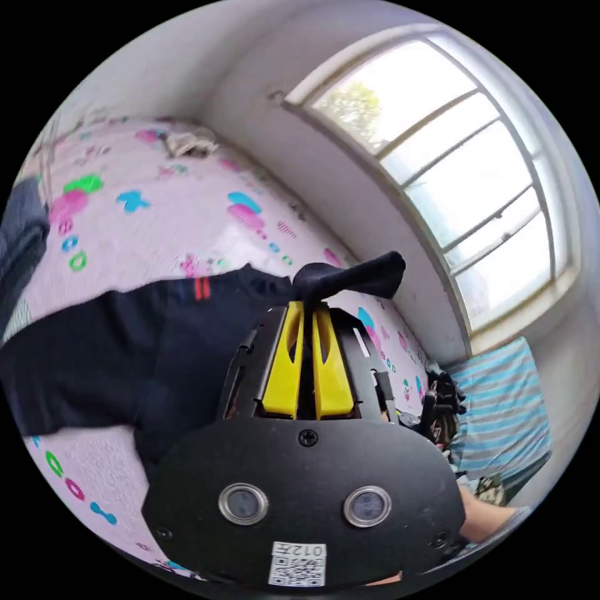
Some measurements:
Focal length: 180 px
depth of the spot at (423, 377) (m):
1.105
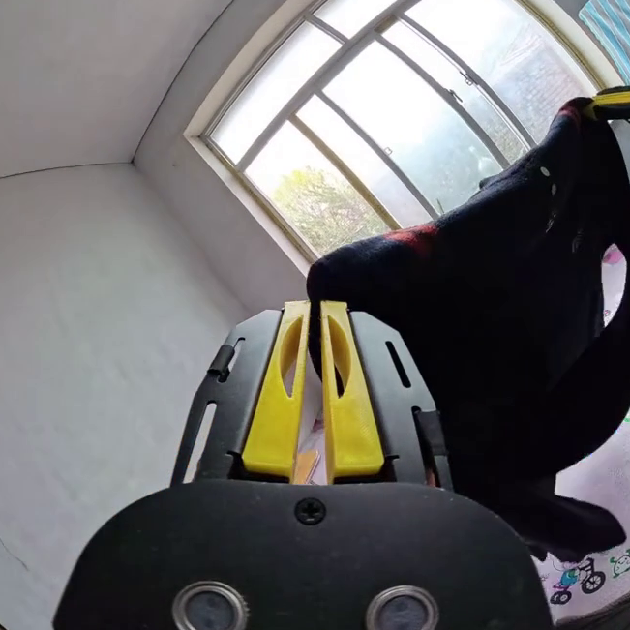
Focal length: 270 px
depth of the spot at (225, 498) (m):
0.048
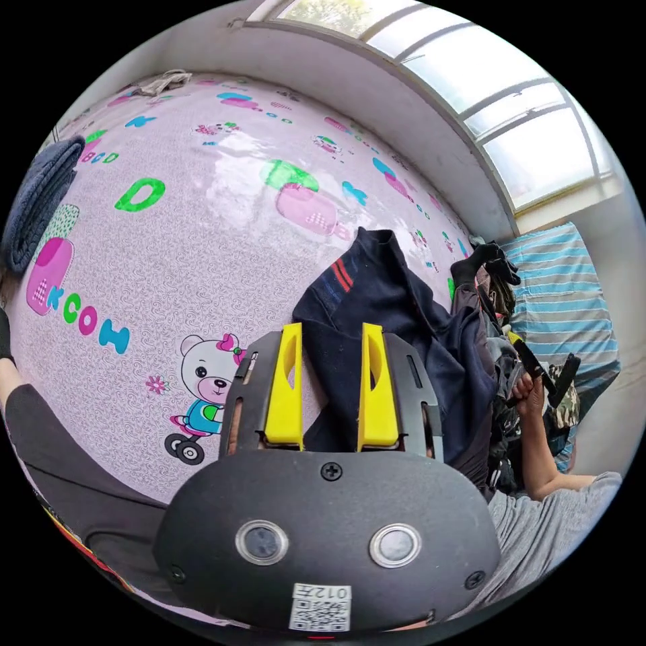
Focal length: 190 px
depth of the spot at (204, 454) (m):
0.174
